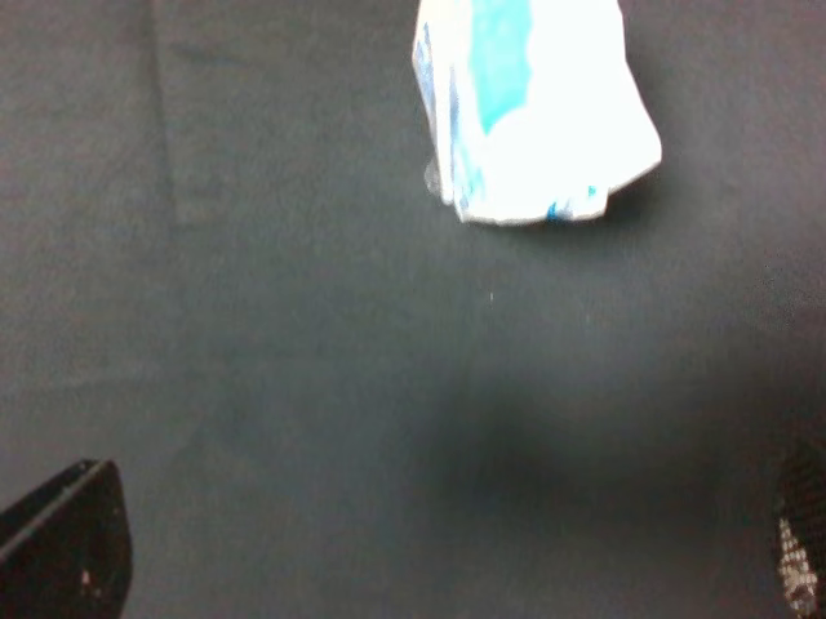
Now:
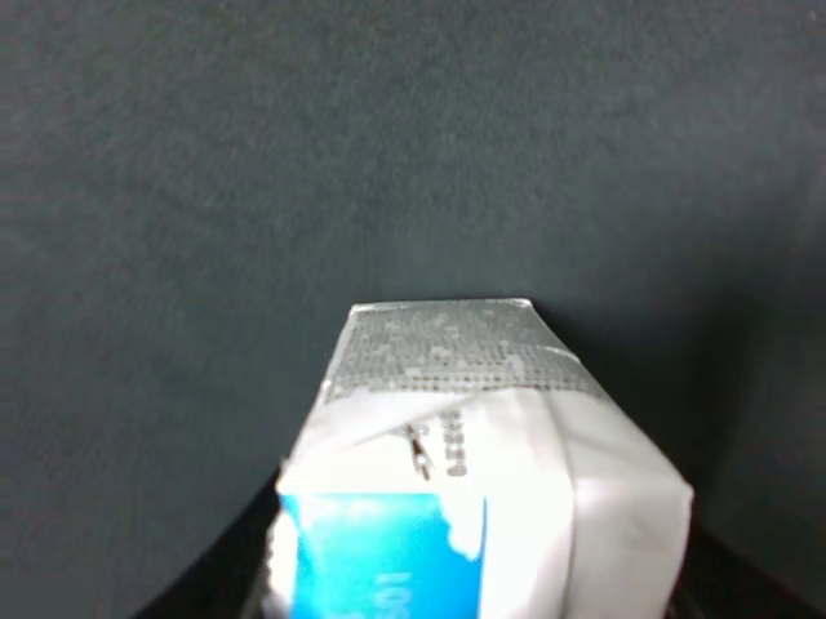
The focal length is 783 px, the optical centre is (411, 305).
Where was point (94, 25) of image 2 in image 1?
out of view
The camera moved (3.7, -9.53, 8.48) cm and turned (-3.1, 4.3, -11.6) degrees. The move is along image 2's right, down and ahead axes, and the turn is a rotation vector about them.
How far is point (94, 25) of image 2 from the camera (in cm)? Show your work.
In image 1: out of view, so can't triangulate
Estimated depth ≈ 18.8 cm
